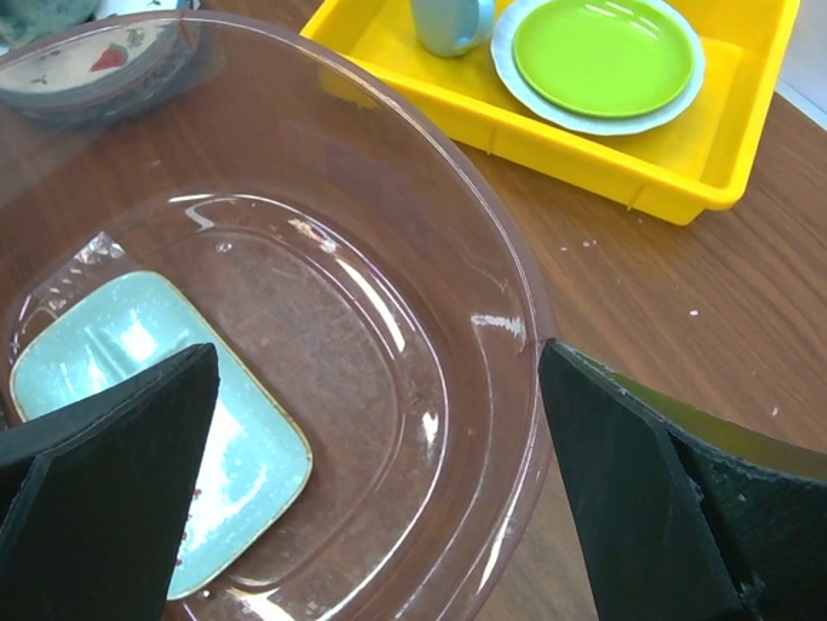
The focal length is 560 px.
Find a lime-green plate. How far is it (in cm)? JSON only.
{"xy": [601, 53], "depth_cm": 48.8}
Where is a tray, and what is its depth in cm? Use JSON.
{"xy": [707, 153], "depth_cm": 48.1}
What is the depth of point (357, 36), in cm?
54.8
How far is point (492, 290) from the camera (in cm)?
30.3
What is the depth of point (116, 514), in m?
0.09
